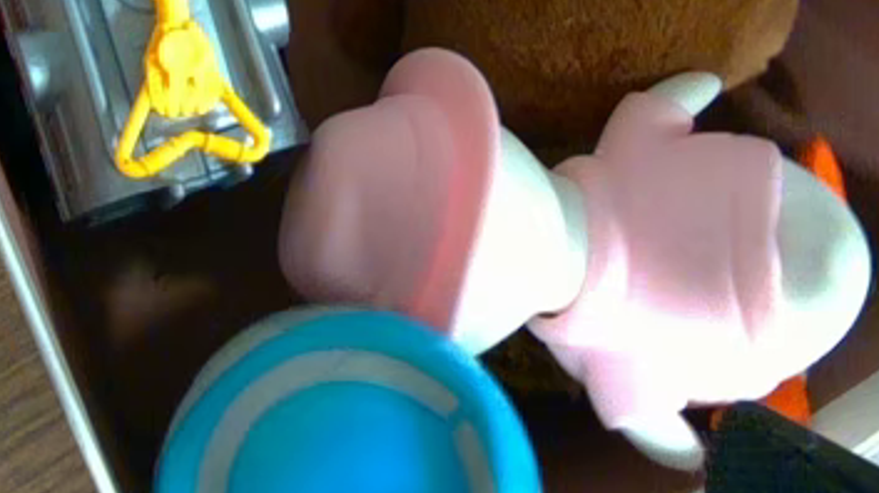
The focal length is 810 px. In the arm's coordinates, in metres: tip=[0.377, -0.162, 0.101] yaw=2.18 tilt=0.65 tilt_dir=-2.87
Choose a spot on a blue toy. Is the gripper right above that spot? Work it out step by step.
Blue toy: pixel (347, 471)
Spot straight below the gripper: (290, 422)
Error right in the image ≈ 0.008 m
Error up in the image ≈ -0.007 m
Image right, in the arm's axes = (cos(yaw), sin(yaw)) = (cos(2.18), sin(2.18)) = (-0.572, 0.820)
Image up, in the arm's axes = (-sin(yaw), cos(yaw)) = (-0.820, -0.572)
Move = error right × image right + error up × image up = 0.008 × (-0.572, 0.820) + (-0.007) × (-0.820, -0.572) = (0.001, 0.011) m
Target = tip + move = (0.377, -0.162) + (0.001, 0.011) = (0.378, -0.151) m
Distance to move = √(0.001² + 0.011²) = 0.011 m
Lined up (within 0.02 m)? 0.011 < 0.02, so yes
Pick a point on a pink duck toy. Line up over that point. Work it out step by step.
Pink duck toy: pixel (673, 257)
Spot straight below the gripper: (290, 422)
Error right in the image ≈ 0.072 m
Error up in the image ≈ 0.026 m
Image right, in the arm's axes = (cos(yaw), sin(yaw)) = (cos(2.18), sin(2.18)) = (-0.572, 0.820)
Image up, in the arm's axes = (-sin(yaw), cos(yaw)) = (-0.820, -0.572)
Move = error right × image right + error up × image up = 0.072 × (-0.572, 0.820) + 0.026 × (-0.820, -0.572) = (-0.063, 0.044) m
Target = tip + move = (0.377, -0.162) + (-0.063, 0.044) = (0.314, -0.118) m
Distance to move = √((-0.063)² + 0.044²) = 0.077 m
Already lined up (within 0.02 m)? 0.077 ≥ 0.02, so no
